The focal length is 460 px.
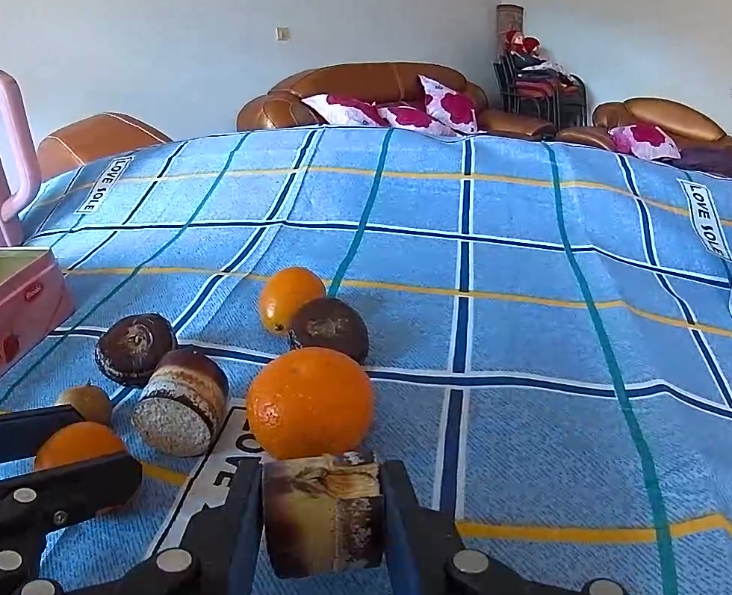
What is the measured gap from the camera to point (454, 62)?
3.55m

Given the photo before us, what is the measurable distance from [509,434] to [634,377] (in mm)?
80

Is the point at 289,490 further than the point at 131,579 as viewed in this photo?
Yes

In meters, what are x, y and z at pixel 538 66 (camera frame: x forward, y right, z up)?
(3.376, 1.503, 1.997)

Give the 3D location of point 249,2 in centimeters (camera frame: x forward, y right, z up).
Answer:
(226.7, -62.9, 178.6)

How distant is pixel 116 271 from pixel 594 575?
1.154ft

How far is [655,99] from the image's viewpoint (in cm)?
289.6

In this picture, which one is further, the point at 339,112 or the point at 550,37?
the point at 550,37

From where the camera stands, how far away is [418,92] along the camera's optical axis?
2.92 m

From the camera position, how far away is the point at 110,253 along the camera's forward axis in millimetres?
350

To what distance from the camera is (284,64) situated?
258.1 centimetres

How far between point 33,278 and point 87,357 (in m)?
0.07

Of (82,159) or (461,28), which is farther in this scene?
(461,28)

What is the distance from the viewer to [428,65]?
3.10 metres

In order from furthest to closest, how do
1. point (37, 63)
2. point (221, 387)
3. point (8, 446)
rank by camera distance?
1. point (37, 63)
2. point (221, 387)
3. point (8, 446)

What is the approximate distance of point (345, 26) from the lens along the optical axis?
108.70 inches

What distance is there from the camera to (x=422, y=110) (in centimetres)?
284.8

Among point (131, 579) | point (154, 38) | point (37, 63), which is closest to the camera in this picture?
point (131, 579)

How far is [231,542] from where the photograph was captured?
77mm

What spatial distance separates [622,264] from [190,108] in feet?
8.26

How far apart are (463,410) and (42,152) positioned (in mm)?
1610

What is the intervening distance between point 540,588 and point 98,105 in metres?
2.54

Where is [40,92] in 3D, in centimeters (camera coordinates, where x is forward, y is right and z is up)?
(167.9, -154.3, 108.3)
